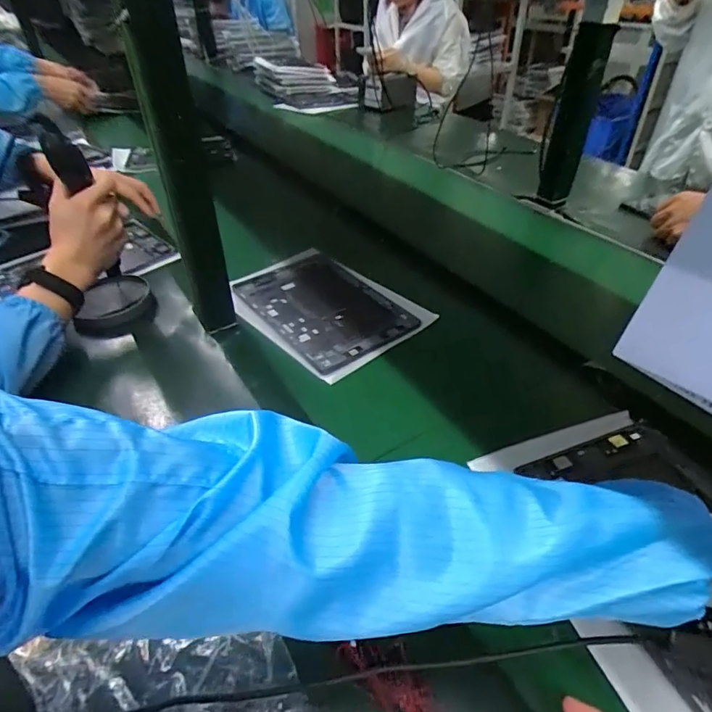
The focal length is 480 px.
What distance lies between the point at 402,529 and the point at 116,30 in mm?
2806

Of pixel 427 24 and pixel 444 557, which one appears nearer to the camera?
pixel 444 557

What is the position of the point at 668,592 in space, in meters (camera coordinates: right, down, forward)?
(0.176, 0.134, 0.274)

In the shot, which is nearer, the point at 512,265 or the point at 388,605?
the point at 388,605

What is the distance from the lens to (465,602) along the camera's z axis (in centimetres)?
25.2

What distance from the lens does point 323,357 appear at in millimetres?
624

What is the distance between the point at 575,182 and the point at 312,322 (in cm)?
67.3

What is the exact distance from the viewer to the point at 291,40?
7.890ft

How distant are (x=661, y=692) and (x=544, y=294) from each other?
1.985 ft

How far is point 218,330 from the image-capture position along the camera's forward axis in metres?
0.669

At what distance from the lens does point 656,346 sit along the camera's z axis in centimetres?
44.1

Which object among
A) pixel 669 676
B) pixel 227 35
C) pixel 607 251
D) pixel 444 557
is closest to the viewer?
pixel 444 557

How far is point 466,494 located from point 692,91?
1304 millimetres

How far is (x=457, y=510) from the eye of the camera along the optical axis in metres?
0.265

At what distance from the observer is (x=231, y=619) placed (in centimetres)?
23.4

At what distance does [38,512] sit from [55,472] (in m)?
0.018

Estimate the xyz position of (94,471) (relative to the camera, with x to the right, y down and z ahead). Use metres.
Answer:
(-0.121, 0.054, 0.225)

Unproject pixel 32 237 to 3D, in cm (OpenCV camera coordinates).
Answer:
(-60.0, -22.0, 89.8)

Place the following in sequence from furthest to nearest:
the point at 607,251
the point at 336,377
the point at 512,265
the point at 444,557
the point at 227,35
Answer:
1. the point at 227,35
2. the point at 607,251
3. the point at 512,265
4. the point at 336,377
5. the point at 444,557

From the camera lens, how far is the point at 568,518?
0.898 feet

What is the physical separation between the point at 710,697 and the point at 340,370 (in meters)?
0.435

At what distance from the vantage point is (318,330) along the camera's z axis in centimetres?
67.0

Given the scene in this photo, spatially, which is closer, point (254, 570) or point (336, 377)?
point (254, 570)
